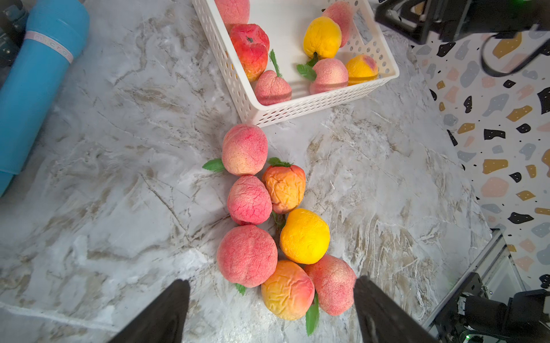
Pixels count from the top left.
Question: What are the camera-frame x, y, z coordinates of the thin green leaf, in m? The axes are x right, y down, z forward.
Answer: 0.053, 0.170, 0.254

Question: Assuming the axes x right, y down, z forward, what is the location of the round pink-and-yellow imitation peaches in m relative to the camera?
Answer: -0.028, 0.080, 0.216

